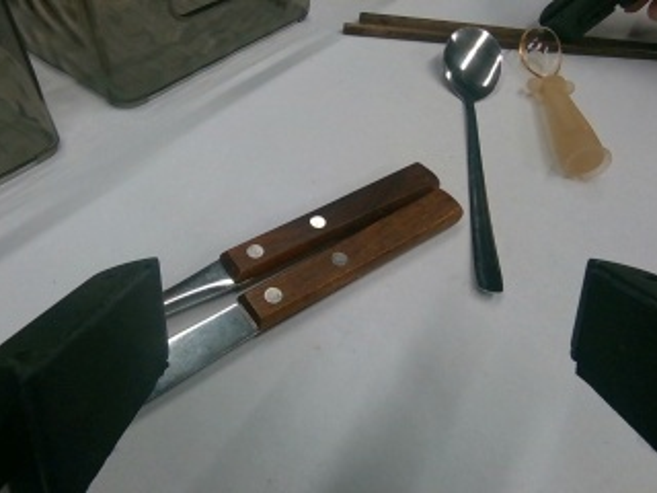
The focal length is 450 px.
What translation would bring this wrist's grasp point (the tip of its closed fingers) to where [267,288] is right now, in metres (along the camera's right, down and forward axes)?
(-0.029, 0.006, 0.033)

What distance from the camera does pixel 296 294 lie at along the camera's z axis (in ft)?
0.481

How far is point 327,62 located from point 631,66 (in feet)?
0.723

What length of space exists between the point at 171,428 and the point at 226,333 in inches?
1.21

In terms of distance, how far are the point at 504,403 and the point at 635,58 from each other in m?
0.304

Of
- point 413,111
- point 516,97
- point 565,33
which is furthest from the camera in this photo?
point 565,33

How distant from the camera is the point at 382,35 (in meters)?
0.284

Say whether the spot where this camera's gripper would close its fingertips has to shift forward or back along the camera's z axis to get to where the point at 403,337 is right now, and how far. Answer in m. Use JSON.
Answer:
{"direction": "forward", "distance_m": 0.039}

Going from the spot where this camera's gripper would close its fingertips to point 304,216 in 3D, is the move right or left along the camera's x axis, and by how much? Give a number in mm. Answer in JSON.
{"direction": "left", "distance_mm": 18}

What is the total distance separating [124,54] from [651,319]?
207 millimetres

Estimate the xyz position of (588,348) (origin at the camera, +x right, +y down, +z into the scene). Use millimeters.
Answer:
(49, 19, 84)

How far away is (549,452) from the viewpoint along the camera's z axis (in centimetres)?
13.5

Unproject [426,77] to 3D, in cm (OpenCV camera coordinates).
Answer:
(5.7, -10.0, 26.2)

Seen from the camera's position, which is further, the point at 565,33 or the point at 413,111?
the point at 565,33

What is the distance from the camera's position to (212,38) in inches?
8.88

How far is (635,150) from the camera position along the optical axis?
0.244m

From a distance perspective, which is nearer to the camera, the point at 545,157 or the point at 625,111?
the point at 545,157

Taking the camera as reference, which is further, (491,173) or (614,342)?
(491,173)

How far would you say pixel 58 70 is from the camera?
0.715 feet

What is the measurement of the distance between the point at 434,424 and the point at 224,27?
210 millimetres

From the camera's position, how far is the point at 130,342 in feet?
0.241

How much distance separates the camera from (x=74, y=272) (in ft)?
0.496

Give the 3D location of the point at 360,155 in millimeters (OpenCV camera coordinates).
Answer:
(15, -43, 209)

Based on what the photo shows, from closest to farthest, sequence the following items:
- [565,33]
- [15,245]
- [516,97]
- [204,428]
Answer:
[204,428] < [15,245] < [516,97] < [565,33]

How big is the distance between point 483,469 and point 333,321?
0.207 feet

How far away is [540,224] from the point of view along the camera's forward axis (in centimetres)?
19.7

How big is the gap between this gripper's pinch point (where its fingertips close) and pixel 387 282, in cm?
5.4
